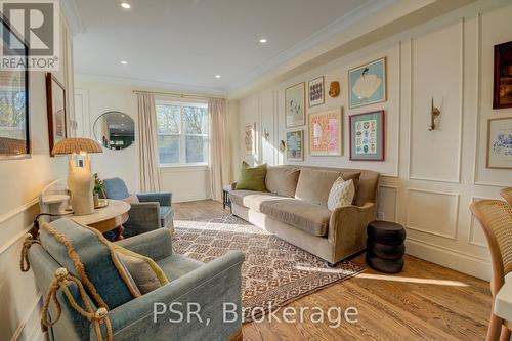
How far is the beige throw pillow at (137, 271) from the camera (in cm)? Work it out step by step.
Edges: (113, 242), (146, 293)
Actual size ≈ 26.3 cm
Size in the image = √((146 − 113)² + (293 − 242)²) = 61 px
Focal length ≈ 250 px
Distance from the camera = focal length × actual size ÷ size in the image = 250 × 26.3 ÷ 61 = 107.8 cm
